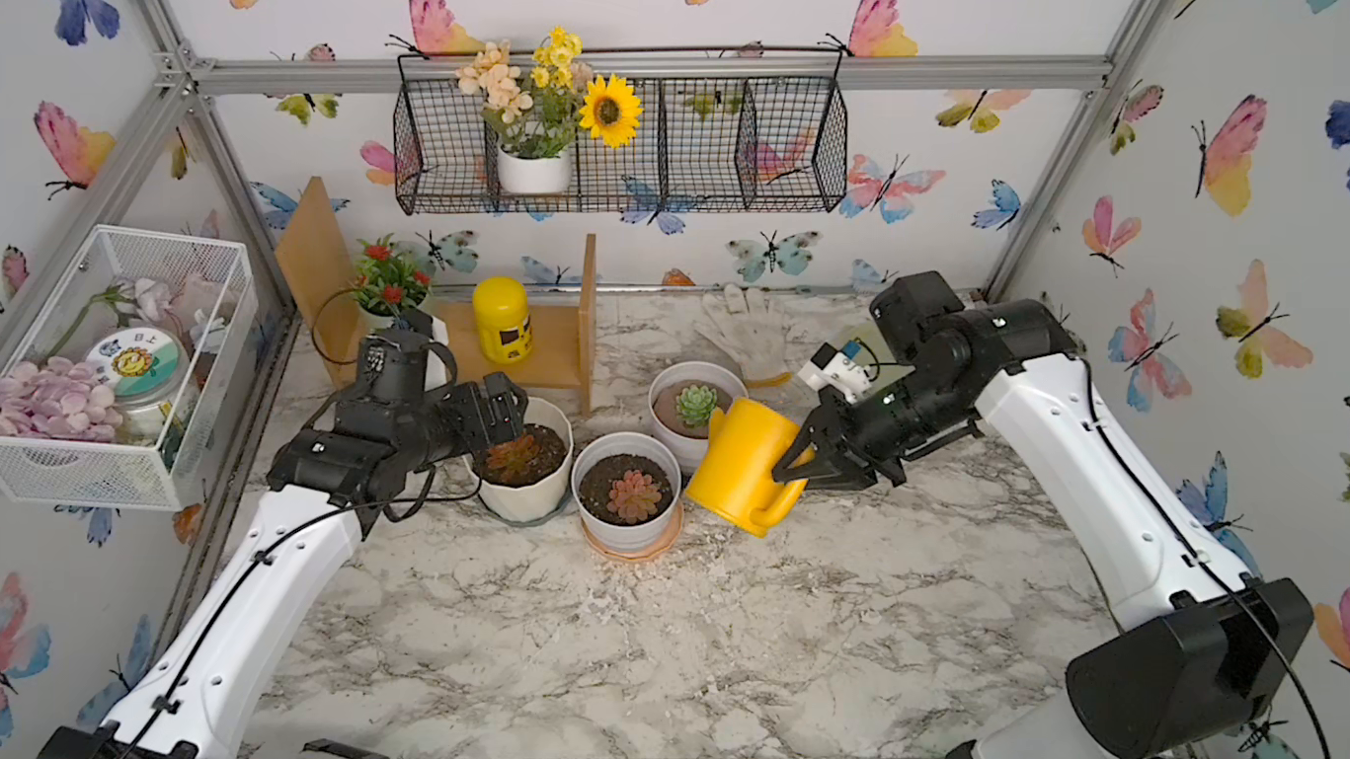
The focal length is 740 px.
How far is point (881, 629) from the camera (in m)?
0.89
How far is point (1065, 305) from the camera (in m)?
1.11
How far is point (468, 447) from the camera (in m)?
0.70
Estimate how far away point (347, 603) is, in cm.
90.7
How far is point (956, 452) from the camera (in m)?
1.05
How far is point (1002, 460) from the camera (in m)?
1.04
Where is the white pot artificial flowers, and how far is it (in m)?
(537, 109), 0.877 m
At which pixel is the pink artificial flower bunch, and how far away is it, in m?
(40, 398), 0.595 m
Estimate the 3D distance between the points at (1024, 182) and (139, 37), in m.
1.20
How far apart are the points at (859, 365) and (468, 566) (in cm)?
53.4
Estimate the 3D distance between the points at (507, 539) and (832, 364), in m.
0.48
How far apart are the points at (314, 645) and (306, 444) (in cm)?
43.5
